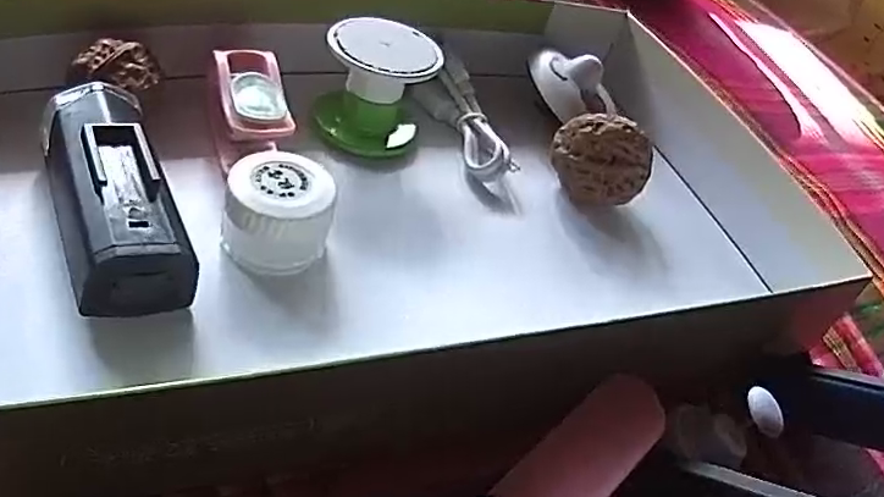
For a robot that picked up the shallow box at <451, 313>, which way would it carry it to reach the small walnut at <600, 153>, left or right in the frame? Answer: right
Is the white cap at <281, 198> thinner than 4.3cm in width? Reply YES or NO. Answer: YES
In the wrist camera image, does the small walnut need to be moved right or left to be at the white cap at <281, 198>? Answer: left
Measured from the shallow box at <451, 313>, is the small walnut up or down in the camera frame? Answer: up
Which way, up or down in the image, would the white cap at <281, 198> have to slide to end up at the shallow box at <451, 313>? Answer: down
